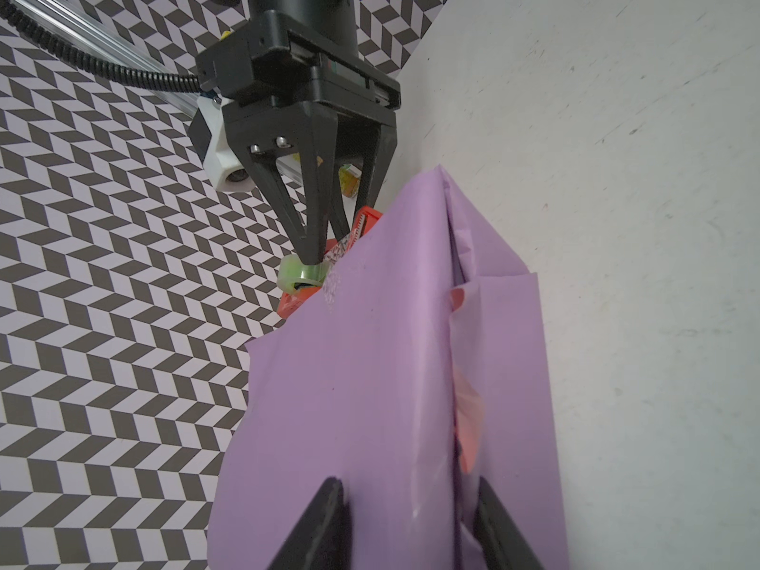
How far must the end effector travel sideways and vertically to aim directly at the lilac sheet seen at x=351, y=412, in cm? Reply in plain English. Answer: The sideways and vertical offset from the gripper's axis to the lilac sheet is 1.2 centimeters to the left and 0.2 centimeters up.
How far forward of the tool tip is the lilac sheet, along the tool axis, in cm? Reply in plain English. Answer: In the pointing direction, the distance still to close between the jaws and the lilac sheet is 2.4 centimeters.
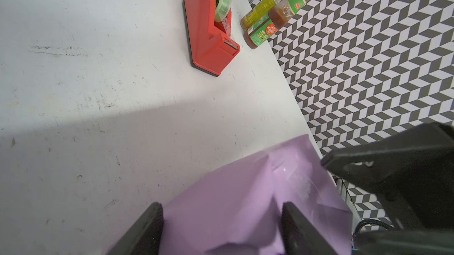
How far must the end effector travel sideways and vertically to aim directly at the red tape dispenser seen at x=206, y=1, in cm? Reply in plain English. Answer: The sideways and vertical offset from the gripper's axis to the red tape dispenser is 0.9 centimeters to the left and 10.0 centimeters up.
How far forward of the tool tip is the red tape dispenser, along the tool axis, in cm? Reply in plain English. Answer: In the pointing direction, the distance still to close between the jaws and the red tape dispenser is 26.9 centimeters.
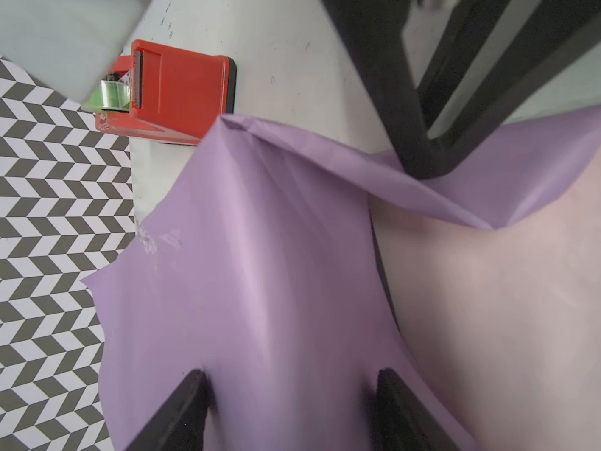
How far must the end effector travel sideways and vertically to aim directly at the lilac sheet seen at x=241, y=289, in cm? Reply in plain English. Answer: The sideways and vertical offset from the gripper's axis to the lilac sheet seen at x=241, y=289 is 0.9 centimeters to the left and 3.6 centimeters up.
